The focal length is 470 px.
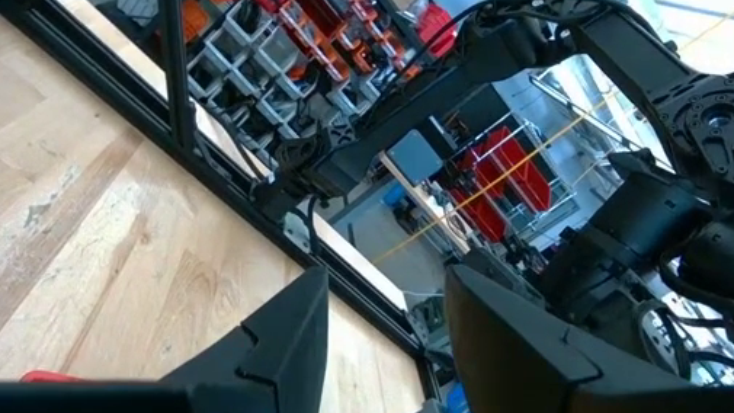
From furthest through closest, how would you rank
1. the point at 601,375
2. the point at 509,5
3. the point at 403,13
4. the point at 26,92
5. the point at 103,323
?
the point at 403,13 → the point at 509,5 → the point at 26,92 → the point at 103,323 → the point at 601,375

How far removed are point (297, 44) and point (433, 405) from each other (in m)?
1.975

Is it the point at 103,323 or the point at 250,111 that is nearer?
the point at 103,323

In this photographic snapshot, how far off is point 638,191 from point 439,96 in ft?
0.817

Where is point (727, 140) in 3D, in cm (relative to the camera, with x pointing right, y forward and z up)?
(22.6, 30.7, 4.2)

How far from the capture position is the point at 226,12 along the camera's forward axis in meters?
2.087

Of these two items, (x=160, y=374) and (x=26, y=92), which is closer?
(x=160, y=374)

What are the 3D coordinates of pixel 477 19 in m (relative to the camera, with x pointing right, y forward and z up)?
(0.114, 0.495, 0.194)

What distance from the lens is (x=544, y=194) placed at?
4.317m

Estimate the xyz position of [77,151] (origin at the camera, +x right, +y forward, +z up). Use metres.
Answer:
(-0.271, 0.423, 0.051)

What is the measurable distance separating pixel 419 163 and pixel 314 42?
2.416 feet

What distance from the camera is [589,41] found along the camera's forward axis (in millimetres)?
416

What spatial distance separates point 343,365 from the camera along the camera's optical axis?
585mm

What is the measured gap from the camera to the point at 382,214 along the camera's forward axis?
13.617 ft

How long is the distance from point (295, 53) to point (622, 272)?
2.001m

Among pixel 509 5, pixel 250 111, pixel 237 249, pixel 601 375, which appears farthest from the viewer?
pixel 250 111

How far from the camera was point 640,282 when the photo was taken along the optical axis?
1.078 feet

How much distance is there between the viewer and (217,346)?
0.217ft

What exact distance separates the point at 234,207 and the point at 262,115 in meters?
1.748

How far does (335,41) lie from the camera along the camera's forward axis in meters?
2.130

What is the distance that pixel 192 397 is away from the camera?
0.034 metres

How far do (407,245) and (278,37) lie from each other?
242.5cm

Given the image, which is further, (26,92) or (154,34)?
(154,34)
